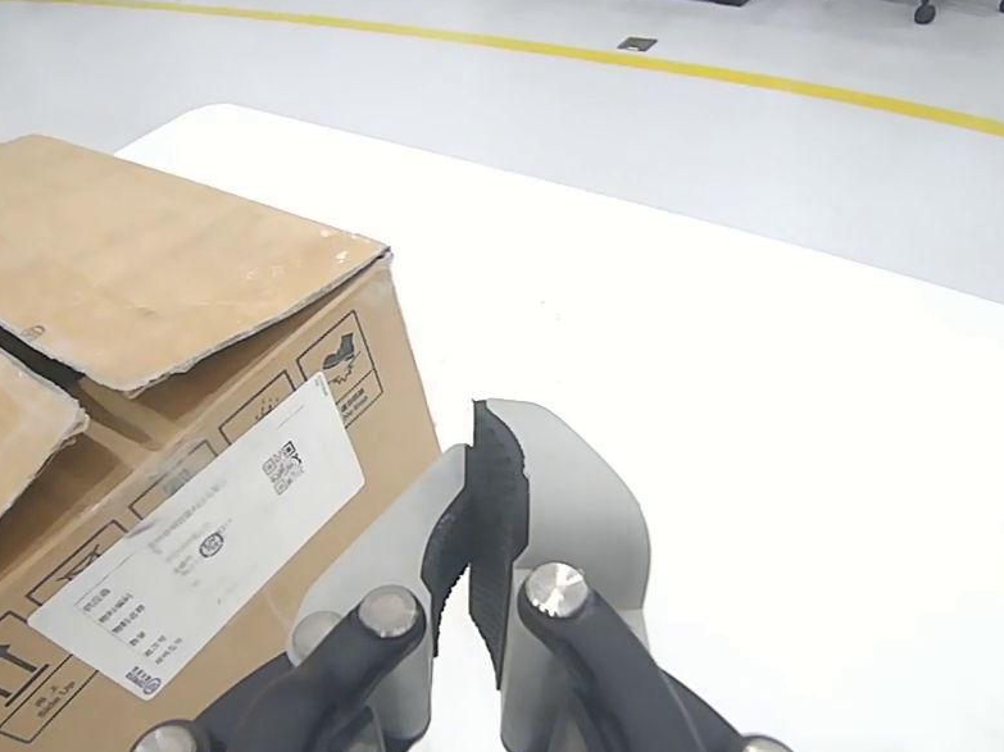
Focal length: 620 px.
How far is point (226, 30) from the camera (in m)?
2.786
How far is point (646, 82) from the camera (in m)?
1.943
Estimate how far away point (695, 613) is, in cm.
30.9
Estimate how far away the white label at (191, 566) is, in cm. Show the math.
Actual size ≈ 12.7 cm
Edge pixels: (86, 660), (345, 431)
Apparent size = √((345 - 86)² + (660 - 431)²) = 346 px
Distance = focal length · actual size / apparent size = 620 · 12.7 / 346 = 22.8 cm
